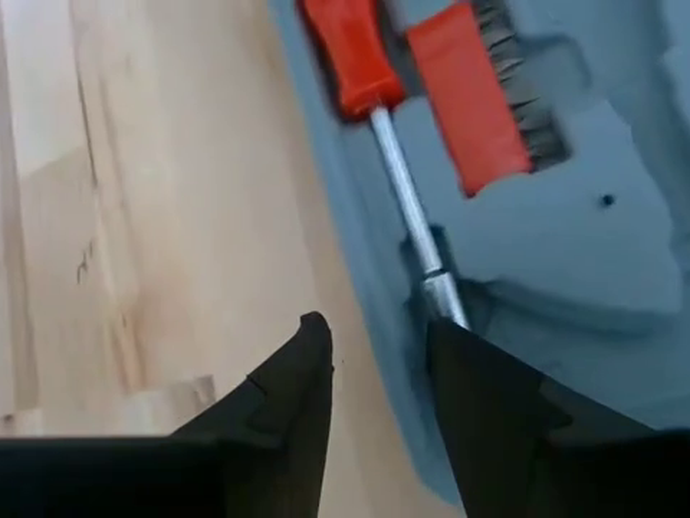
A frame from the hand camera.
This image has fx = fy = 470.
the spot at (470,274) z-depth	11.3 centimetres
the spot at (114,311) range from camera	18.2 centimetres
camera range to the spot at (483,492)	7.7 centimetres
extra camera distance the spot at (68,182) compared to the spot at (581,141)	8.9 centimetres
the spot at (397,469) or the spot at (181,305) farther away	the spot at (181,305)
